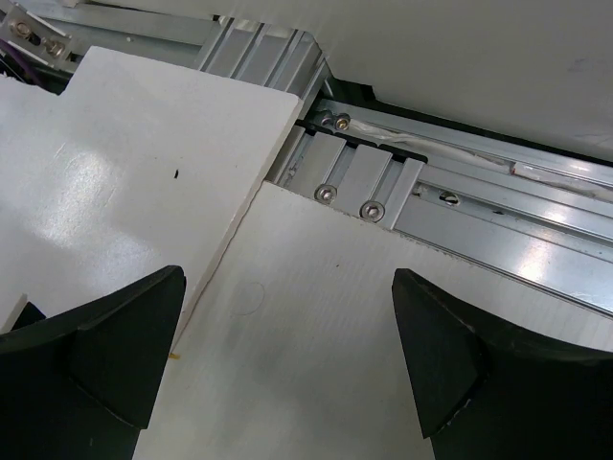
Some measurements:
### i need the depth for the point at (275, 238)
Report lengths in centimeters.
19.9 centimeters

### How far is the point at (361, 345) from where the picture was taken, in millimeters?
166 millimeters

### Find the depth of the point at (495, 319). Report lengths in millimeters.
91 millimeters

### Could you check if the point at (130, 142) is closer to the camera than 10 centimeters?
no

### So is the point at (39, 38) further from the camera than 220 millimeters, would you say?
yes

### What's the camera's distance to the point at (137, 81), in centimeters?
27.7 centimeters

